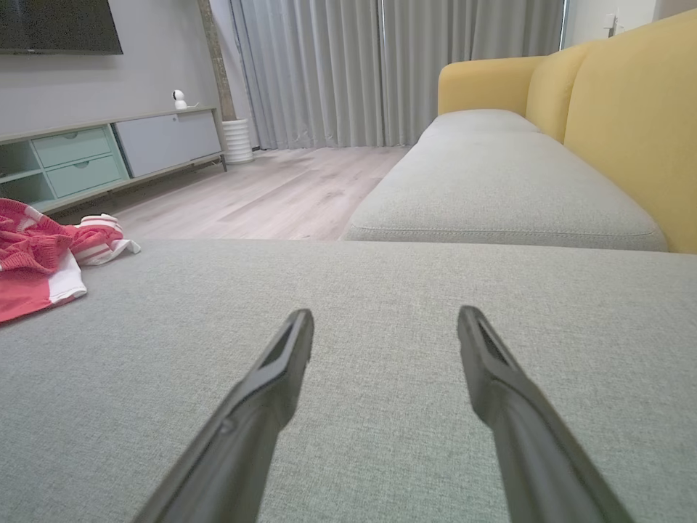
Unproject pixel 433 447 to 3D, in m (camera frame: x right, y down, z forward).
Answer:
(0.046, 0.101, 0.184)

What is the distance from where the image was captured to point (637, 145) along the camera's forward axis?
0.706 meters

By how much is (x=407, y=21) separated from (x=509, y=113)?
5.768ft

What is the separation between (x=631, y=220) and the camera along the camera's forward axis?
0.540 m

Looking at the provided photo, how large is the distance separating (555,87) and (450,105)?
48.00 inches

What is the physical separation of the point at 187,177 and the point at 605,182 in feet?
9.971

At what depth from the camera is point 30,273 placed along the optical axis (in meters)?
0.411

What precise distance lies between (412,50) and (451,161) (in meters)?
3.000

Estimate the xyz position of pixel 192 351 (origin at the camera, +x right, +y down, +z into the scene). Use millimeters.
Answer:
(-120, 70, 282)

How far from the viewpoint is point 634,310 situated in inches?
10.42

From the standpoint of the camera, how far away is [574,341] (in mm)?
239

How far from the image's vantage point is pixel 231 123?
3.311 meters

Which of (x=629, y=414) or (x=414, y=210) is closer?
(x=629, y=414)

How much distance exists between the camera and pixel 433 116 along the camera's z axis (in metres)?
3.529

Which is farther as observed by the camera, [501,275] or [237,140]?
[237,140]

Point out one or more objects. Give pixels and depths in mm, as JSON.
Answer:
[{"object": "dark flat screen", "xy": [17, 25], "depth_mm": 1968}]

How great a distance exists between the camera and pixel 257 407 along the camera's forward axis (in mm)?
75

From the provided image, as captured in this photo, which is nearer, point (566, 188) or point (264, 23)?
point (566, 188)
